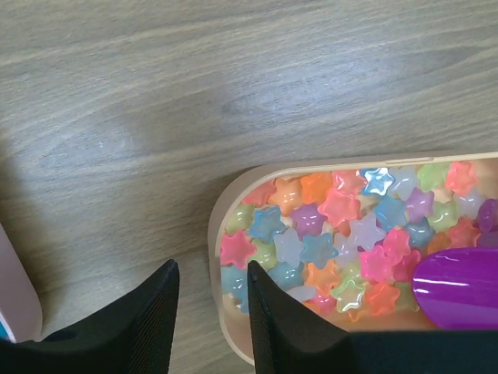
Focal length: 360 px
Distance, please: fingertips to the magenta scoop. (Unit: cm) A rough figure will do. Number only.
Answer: 14
